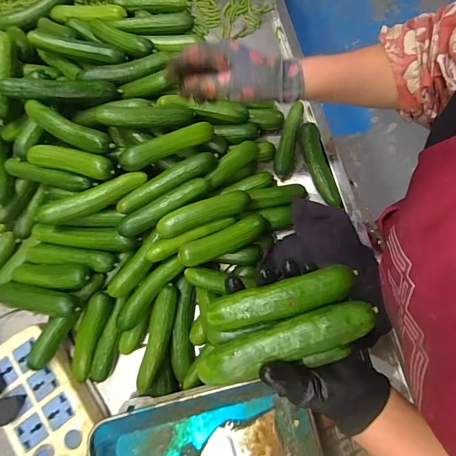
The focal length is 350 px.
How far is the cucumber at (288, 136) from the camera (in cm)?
55.9
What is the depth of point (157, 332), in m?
0.452
